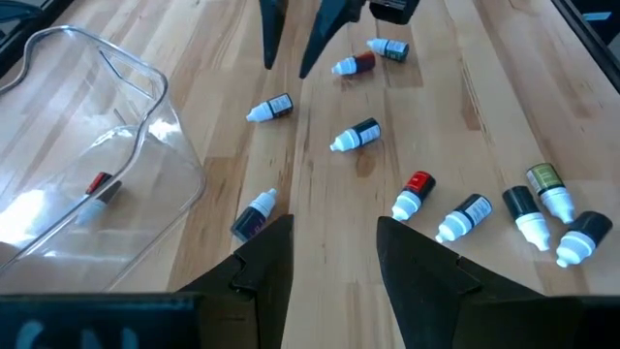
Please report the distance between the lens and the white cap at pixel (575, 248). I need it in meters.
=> Maybe 0.213 m.
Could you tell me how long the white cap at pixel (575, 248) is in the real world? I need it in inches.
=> 1.0 in end to end.
